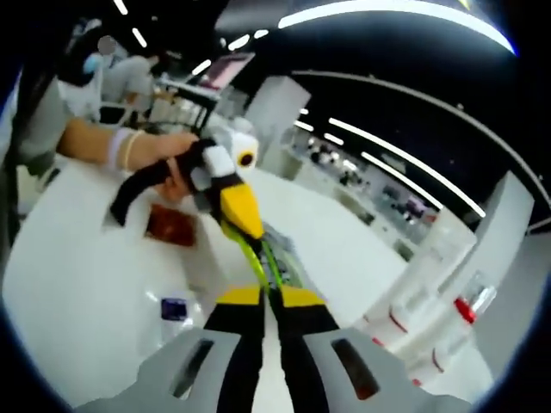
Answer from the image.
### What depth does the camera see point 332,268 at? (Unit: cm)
30.7 cm

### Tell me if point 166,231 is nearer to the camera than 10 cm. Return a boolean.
false

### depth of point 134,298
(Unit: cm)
9.8 cm

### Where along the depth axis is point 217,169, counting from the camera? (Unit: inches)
5.4 in

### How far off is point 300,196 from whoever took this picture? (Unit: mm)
649 mm

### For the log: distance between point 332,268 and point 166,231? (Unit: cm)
27.4 cm

